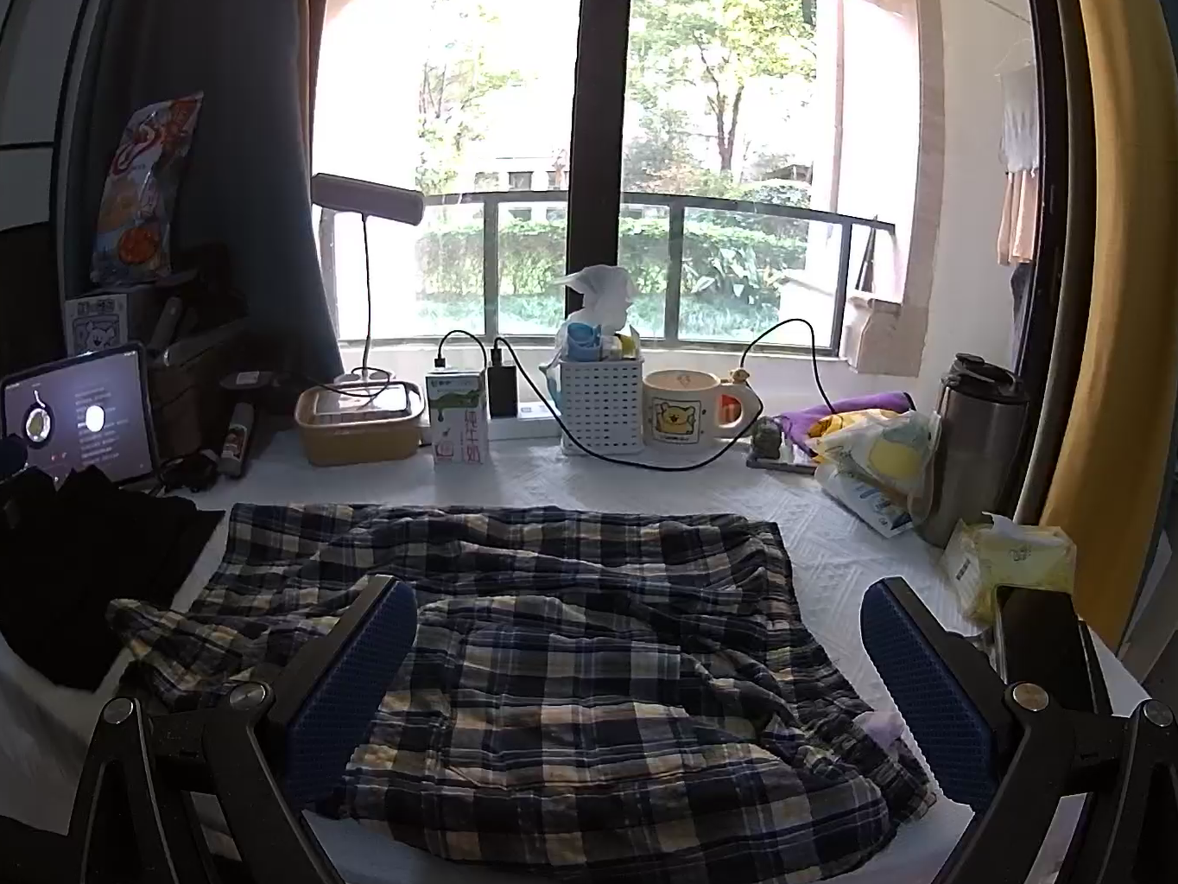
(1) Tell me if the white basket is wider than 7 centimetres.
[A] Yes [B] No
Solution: A
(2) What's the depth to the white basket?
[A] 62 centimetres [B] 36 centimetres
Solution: A
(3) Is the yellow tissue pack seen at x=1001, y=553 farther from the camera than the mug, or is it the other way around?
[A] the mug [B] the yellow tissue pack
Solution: A
